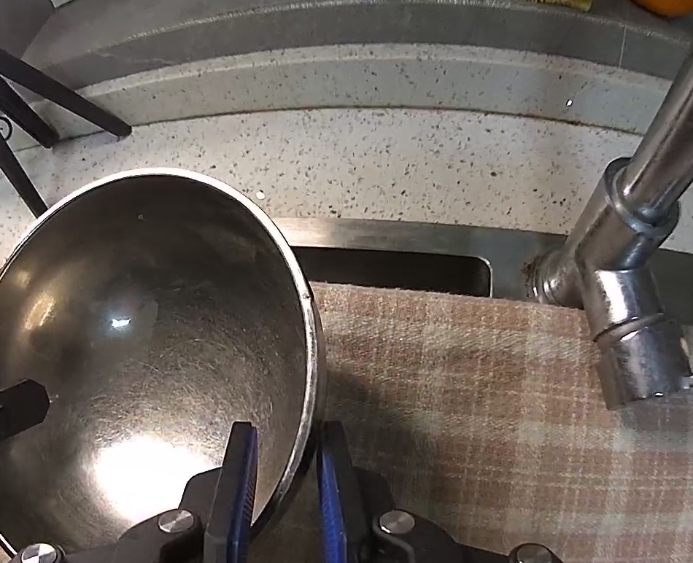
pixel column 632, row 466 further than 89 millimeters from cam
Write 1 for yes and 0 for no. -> 1
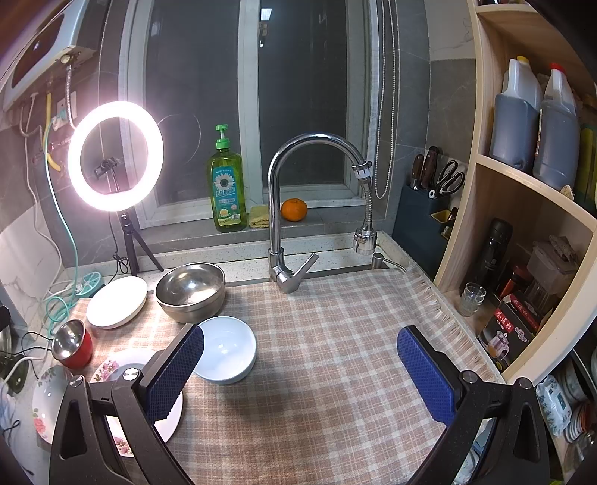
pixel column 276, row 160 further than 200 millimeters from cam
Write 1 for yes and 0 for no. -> 1
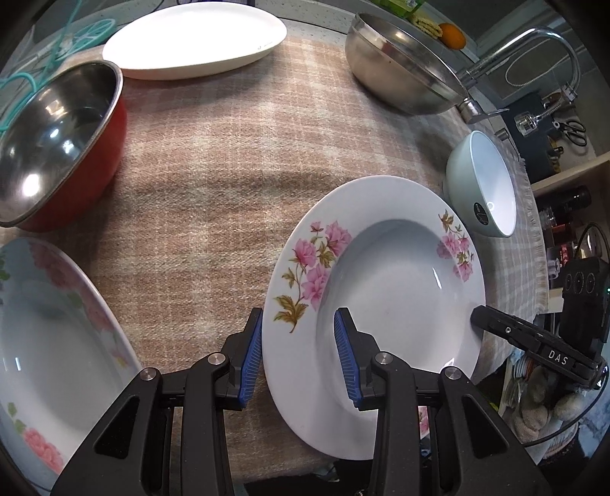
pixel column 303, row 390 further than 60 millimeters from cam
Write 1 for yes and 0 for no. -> 1
